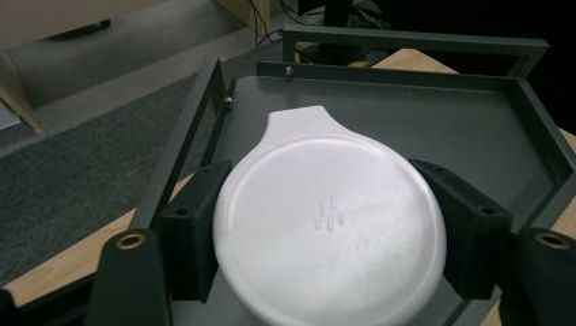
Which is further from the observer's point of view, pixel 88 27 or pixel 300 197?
pixel 88 27

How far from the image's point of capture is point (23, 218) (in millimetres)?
1076

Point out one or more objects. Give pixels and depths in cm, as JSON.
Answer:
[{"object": "white lid", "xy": [330, 224], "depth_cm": 8.0}]

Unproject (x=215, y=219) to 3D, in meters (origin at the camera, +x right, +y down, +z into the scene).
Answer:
(-0.020, 0.016, 0.083)

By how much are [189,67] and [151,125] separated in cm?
45.6

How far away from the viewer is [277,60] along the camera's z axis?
1697mm

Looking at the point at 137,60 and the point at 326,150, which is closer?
the point at 326,150

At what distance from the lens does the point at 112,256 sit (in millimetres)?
66

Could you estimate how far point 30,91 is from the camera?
147.5 centimetres

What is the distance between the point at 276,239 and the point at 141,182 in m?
1.256

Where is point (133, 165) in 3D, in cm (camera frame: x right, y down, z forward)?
(-64.6, 0.9, 123.7)

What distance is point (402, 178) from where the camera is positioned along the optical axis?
0.280 ft

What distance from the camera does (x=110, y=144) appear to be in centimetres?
129.7

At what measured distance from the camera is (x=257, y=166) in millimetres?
89

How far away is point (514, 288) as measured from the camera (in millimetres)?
63

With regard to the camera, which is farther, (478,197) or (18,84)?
(18,84)

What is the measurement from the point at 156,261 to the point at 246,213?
2.6cm

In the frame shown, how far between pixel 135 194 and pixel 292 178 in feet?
4.032
